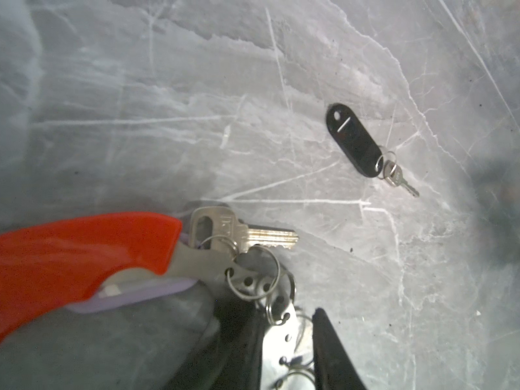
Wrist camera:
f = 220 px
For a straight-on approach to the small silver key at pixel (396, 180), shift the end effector 7.4cm right and 3.1cm up.
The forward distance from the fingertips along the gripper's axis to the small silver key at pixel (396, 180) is 7.3cm.
